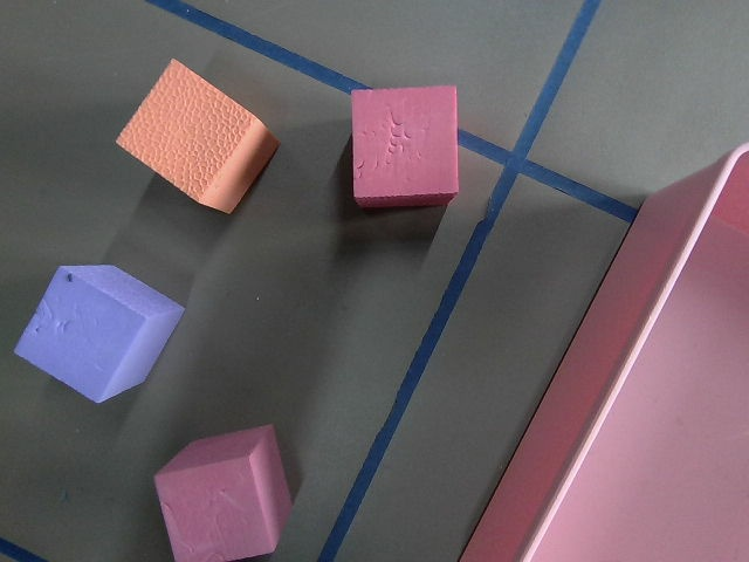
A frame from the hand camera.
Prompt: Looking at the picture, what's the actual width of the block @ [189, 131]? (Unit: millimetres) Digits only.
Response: 80

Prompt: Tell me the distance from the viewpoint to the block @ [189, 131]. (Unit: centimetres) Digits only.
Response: 31.1

